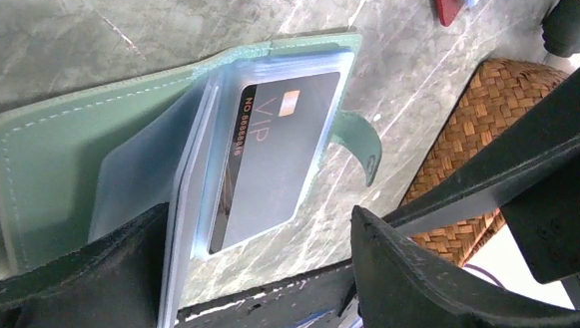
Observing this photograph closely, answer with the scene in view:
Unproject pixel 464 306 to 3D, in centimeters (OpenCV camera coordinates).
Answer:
(2.7, 2.2, 6.6)

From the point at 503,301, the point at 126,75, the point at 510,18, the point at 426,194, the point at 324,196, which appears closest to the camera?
the point at 503,301

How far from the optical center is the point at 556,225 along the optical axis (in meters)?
0.181

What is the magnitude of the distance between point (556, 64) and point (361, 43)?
486 mm

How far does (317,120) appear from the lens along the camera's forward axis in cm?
19.3

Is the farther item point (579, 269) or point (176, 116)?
point (579, 269)

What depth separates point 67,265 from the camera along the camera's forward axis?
8.9cm

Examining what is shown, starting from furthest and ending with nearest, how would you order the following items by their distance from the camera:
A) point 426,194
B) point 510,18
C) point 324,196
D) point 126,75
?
point 510,18 > point 324,196 > point 426,194 > point 126,75

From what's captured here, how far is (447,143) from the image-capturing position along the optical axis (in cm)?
39.2

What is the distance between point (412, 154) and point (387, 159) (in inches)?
2.06

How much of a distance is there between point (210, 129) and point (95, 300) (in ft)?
0.254

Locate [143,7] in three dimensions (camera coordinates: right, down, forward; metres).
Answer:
(-0.041, -0.044, 0.119)

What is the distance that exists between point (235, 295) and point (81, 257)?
0.623ft

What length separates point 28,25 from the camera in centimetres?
10.0

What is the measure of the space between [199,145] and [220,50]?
0.113 ft

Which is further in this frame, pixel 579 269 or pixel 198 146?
pixel 579 269

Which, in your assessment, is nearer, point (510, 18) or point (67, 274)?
point (67, 274)

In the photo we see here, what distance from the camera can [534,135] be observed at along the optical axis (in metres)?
0.153

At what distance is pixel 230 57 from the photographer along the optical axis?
15.0 centimetres

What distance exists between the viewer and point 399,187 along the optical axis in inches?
15.94

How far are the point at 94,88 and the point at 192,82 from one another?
3.3 cm

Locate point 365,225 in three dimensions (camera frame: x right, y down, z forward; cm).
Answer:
(2.1, 1.7, 12.2)

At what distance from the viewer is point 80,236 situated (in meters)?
0.144
